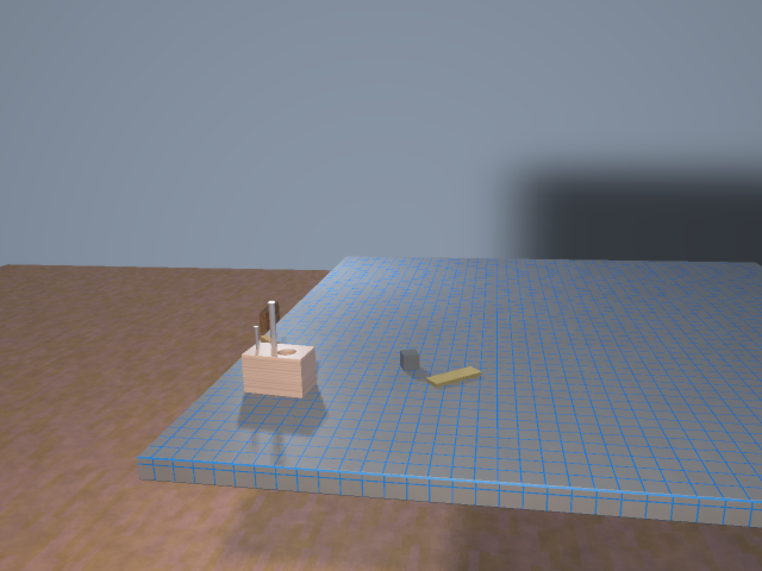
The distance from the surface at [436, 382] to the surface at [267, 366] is 0.230m.
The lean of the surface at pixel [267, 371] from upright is 0 deg.
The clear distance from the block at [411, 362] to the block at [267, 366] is 0.129m.
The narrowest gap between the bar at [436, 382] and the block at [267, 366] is 0.153m.
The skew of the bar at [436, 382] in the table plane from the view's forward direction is 60 deg.
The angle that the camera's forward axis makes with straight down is 75 deg.
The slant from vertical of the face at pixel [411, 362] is 1 deg.
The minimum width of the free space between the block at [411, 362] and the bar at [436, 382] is 0.042m.
